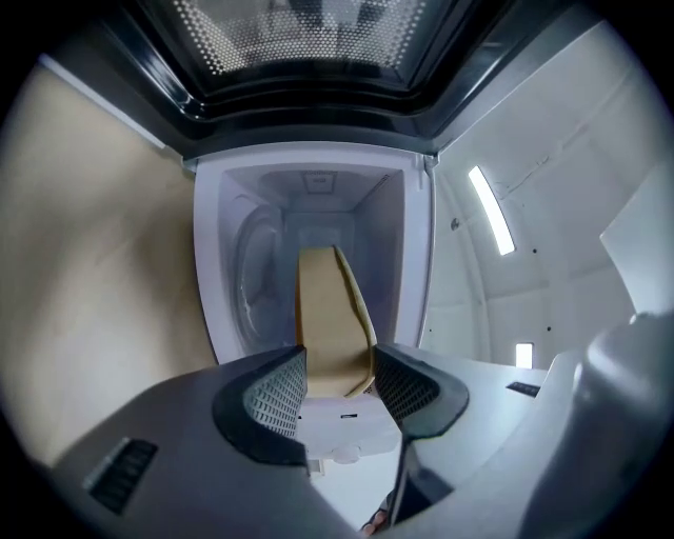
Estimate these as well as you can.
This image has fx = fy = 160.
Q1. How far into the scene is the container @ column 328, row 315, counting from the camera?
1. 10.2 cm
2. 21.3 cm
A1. 1

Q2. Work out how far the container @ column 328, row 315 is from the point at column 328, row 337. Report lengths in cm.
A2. 1.4 cm

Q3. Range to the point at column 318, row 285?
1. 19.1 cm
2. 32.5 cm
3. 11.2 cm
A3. 3

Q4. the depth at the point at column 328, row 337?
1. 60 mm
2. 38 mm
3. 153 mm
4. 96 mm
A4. 4

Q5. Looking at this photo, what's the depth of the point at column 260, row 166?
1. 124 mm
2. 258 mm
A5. 1

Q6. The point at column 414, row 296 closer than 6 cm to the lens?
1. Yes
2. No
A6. 2

